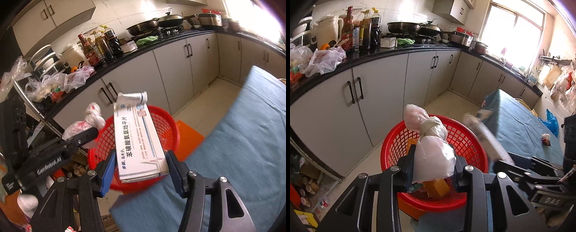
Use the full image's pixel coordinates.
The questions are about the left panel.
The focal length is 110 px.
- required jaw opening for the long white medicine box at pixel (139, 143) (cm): 4.9
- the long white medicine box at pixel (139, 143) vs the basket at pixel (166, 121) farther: basket
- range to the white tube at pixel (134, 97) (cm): 14.9
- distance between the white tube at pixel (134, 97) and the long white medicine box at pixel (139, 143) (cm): 6.6
